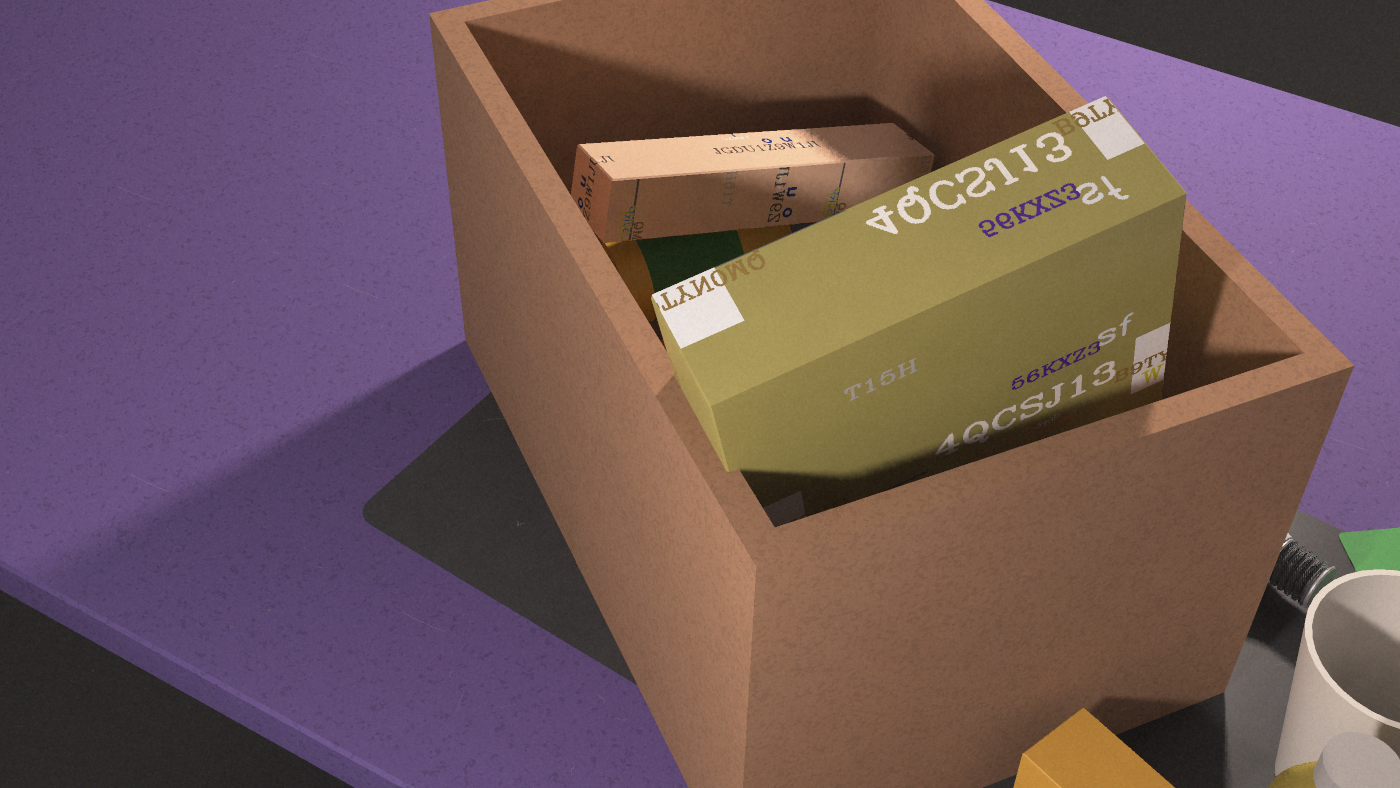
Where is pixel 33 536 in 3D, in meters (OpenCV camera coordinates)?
(-0.346, 0.074, 0.885)

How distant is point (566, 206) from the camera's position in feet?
2.41

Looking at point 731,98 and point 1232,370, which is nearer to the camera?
point 1232,370

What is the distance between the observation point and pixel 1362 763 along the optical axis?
648 millimetres

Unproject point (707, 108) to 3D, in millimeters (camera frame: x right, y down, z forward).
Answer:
(4, -156, 936)

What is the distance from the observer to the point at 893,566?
0.63 m

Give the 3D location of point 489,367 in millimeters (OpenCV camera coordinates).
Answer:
(-117, -15, 950)

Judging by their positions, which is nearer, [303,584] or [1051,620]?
[1051,620]

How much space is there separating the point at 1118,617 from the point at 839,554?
18.0cm

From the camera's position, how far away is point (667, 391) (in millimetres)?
656

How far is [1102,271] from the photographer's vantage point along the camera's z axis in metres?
0.62

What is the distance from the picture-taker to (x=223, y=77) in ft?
3.87

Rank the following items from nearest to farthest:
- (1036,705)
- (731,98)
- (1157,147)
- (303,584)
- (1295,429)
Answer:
(1295,429) → (1036,705) → (303,584) → (731,98) → (1157,147)

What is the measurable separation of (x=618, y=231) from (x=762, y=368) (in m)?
0.25

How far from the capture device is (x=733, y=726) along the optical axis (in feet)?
2.24

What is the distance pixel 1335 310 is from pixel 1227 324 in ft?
1.14

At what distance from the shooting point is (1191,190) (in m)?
1.11

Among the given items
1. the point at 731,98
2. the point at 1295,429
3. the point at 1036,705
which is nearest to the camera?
the point at 1295,429

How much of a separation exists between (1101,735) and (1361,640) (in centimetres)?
13.3

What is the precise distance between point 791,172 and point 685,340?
0.28 metres

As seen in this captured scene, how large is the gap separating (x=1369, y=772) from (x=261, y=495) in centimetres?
56.0

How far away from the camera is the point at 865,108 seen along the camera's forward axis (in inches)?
38.76
